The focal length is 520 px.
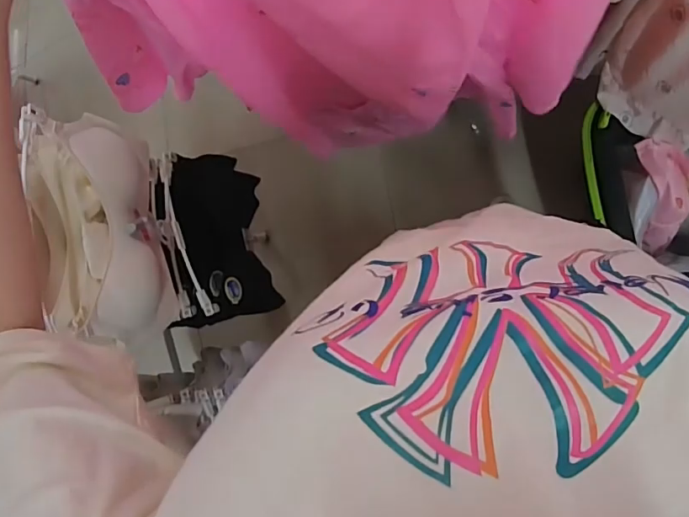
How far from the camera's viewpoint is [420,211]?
1307mm

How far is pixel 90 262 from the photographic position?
55.9 cm

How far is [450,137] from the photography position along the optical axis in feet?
4.304

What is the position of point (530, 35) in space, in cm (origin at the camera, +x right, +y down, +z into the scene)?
(17.4, -21.8, 44.3)

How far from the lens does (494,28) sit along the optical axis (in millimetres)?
434

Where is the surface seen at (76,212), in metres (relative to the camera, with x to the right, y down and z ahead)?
(-0.328, -0.057, 0.568)

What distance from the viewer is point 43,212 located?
0.592m

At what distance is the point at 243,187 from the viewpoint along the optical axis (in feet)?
3.426

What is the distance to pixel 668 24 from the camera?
55.4 centimetres

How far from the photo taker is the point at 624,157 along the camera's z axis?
794 millimetres

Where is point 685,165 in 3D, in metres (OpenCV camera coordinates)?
(0.608, -0.175, 0.775)

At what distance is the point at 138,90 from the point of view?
0.492 m
